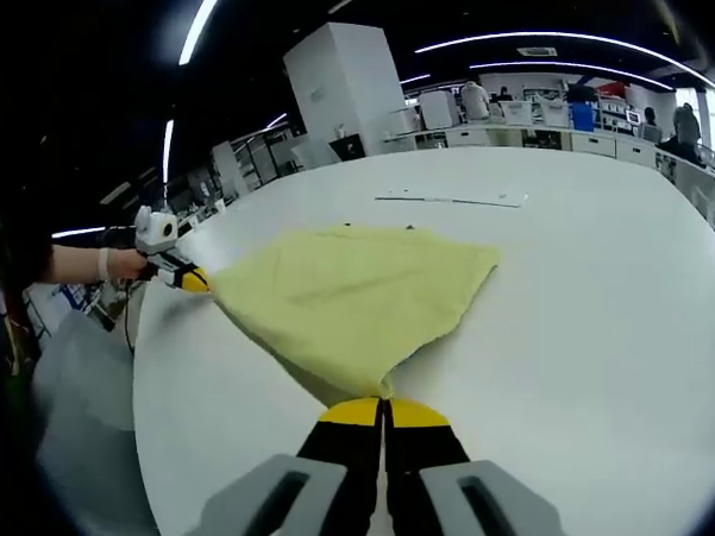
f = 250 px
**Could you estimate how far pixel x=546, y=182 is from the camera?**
0.366 meters.

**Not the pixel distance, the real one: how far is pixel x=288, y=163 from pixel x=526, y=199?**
6.029 meters.

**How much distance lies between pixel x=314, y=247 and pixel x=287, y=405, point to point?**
0.214 meters.

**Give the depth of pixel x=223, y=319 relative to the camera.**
0.286 meters.

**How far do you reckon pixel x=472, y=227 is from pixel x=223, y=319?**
0.343 meters.

